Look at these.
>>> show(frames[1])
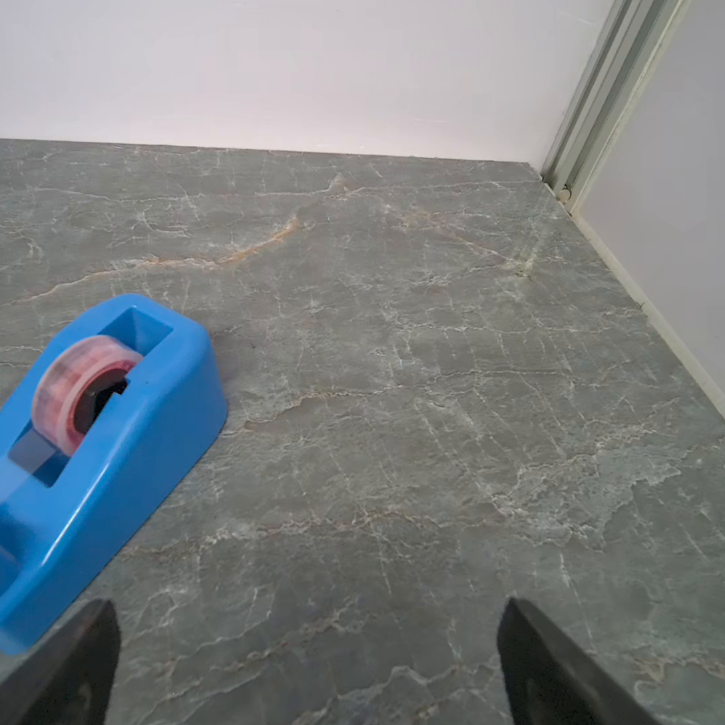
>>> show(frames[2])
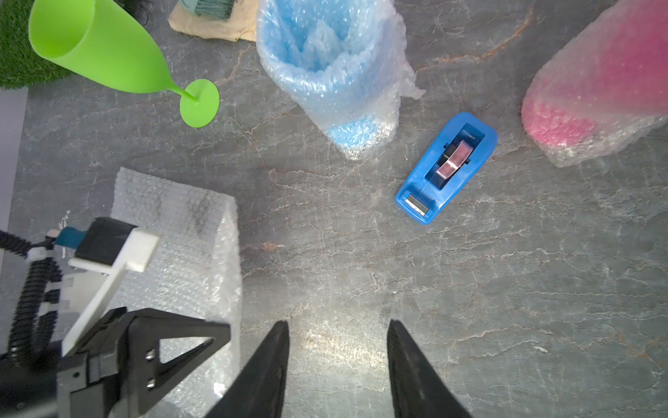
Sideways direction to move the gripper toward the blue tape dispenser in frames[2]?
right
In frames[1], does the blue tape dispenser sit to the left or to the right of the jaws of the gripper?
left
